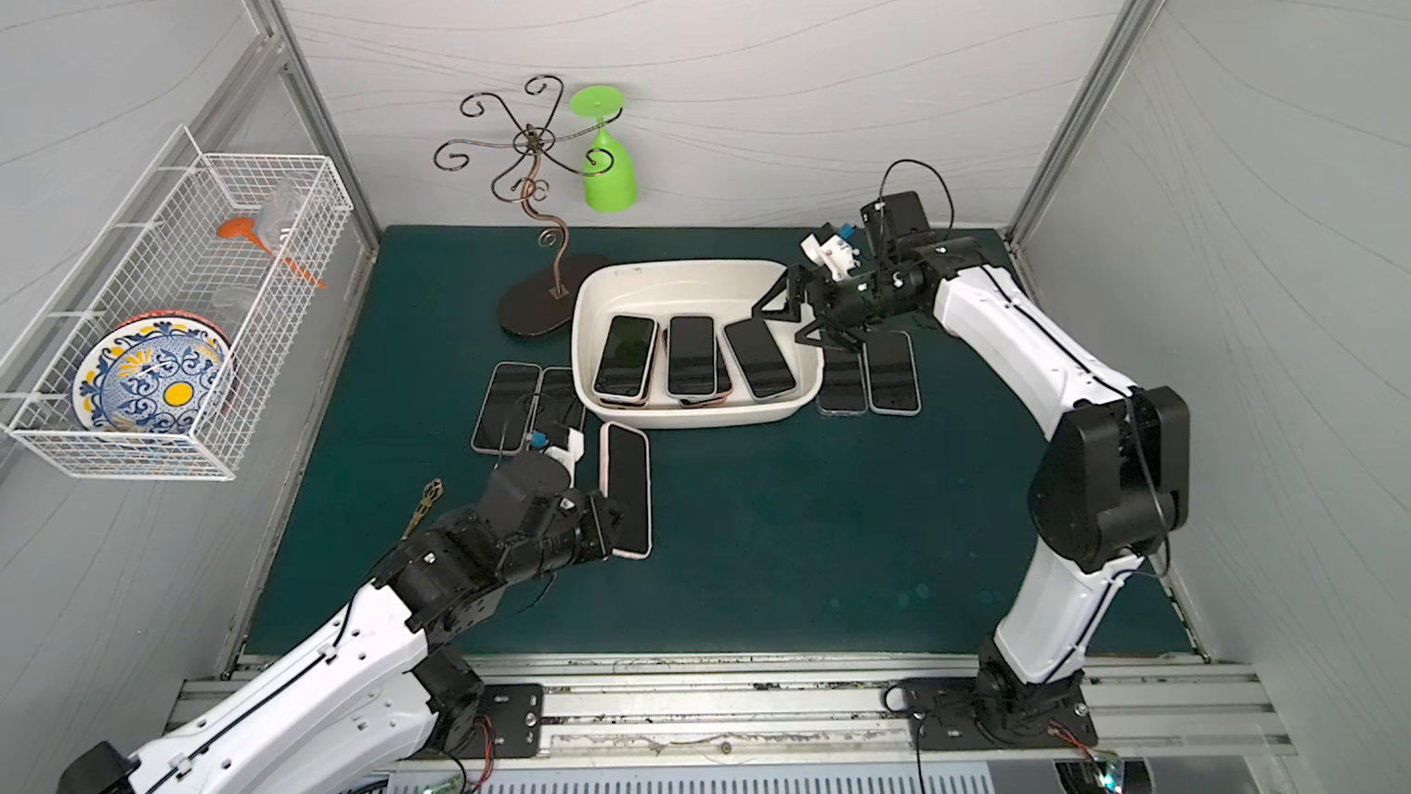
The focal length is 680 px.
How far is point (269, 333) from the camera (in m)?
0.663
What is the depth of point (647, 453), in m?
0.846
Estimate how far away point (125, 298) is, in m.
0.664
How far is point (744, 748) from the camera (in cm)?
73.8
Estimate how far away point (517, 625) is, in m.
0.825
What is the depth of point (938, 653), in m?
0.803
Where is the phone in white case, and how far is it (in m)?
(834, 397), 1.012 m
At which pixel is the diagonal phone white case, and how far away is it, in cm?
(892, 383), 102.3 cm
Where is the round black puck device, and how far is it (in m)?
(1109, 787), 0.728 m
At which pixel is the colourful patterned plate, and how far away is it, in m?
(155, 373), 0.634 m
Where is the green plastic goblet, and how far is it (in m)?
(611, 179), 1.012 m
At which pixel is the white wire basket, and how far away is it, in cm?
(155, 350), 63.1 cm
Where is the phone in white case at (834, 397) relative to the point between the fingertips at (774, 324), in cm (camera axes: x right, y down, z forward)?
11.0, 11.3, 13.9
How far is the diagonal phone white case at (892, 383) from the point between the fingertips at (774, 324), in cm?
26.7
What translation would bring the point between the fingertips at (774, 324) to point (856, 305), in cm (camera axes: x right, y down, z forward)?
7.7, -2.5, -10.4
